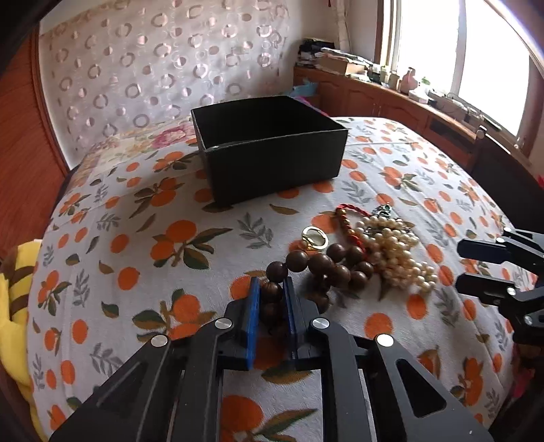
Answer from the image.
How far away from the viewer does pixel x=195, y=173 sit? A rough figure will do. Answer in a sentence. Pixel x=195, y=173 sits about 212 mm away.
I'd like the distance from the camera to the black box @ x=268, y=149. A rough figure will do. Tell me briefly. About 150 mm.
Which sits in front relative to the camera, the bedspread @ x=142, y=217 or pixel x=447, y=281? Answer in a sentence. It's pixel x=447, y=281.
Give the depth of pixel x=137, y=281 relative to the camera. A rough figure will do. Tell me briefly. Somewhere near 129 mm.
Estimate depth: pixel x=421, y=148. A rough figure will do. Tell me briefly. 292 mm or so.
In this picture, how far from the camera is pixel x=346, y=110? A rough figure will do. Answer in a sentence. The depth is 1433 mm.
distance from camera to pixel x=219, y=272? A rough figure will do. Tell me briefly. Estimated at 138 mm.
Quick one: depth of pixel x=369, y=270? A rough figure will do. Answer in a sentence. It's roughly 126 mm from the lens.
